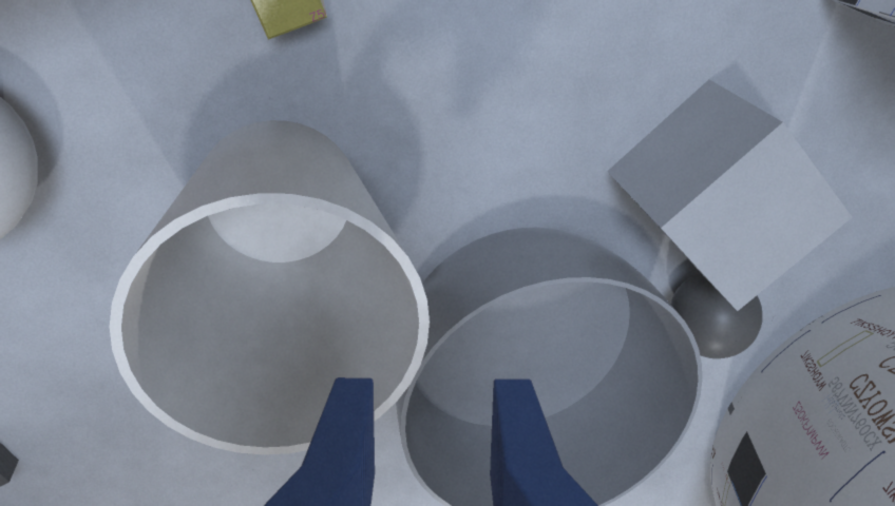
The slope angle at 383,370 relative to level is 82°.
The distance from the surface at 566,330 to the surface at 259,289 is 14.3 cm.
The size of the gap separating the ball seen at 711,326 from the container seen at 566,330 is 0.7 cm.
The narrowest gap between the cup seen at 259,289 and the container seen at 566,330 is 2.6 cm.
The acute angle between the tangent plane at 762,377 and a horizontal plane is 74°.
